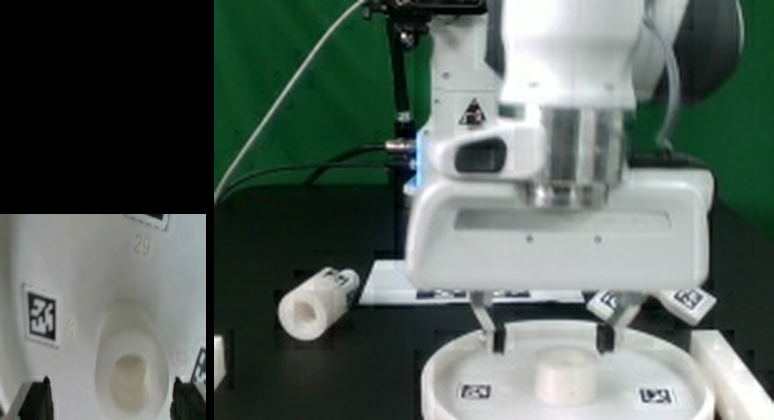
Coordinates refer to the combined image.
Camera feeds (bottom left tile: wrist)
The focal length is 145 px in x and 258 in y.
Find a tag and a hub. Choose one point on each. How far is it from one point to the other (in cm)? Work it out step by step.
Tag: at (42, 315), depth ≈ 10.8 cm
Hub: at (129, 352), depth ≈ 8.1 cm
Offset in the image plane ≈ 6.1 cm
Depth offset = 10.8 - 8.1 = 2.7 cm
Straight-line distance = √(offset in the image plane² + depth offset²) = √(6.1² + 2.7²) = 6.7 cm
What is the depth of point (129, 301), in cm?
9.9
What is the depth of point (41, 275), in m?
0.10
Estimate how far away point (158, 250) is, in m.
0.09
